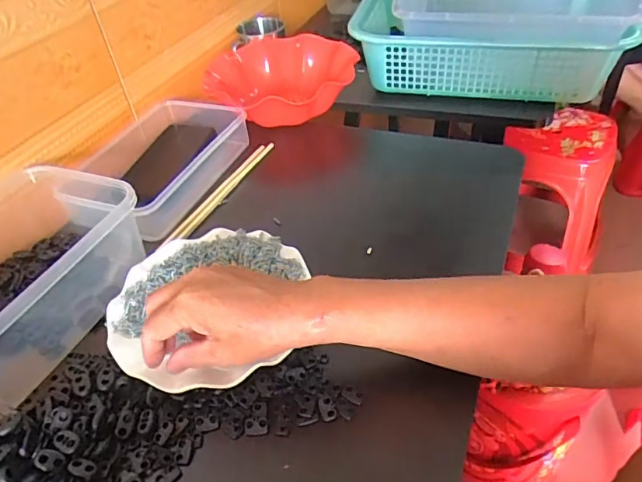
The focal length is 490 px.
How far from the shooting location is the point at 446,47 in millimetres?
672

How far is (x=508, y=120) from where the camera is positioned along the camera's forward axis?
69.5cm

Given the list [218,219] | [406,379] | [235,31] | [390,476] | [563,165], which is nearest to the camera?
[390,476]

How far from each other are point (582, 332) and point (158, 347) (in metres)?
0.30

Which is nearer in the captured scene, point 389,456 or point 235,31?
point 389,456

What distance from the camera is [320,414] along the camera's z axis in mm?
383

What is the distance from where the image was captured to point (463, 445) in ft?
1.16

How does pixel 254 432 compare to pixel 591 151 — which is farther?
pixel 591 151

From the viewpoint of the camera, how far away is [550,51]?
633mm

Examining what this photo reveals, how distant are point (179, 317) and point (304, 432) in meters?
0.13

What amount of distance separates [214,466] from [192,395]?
0.194 feet

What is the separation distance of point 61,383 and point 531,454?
803 mm

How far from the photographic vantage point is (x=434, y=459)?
1.148 feet

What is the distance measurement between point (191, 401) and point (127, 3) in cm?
52.8

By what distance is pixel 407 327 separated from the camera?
0.35 m

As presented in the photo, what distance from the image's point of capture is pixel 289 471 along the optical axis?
357 millimetres

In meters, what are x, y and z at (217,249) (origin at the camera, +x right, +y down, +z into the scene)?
(-0.104, 0.009, 0.496)

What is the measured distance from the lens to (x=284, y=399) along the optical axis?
0.39 metres

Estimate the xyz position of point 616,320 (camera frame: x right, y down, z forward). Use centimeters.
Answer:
(19.4, 5.2, 32.4)

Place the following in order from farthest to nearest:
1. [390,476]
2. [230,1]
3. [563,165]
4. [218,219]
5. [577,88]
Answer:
[563,165] → [230,1] → [577,88] → [218,219] → [390,476]

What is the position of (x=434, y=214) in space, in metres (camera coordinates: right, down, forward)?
(0.130, -0.031, 0.564)

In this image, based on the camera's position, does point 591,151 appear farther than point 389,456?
Yes

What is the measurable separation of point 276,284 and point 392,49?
473mm
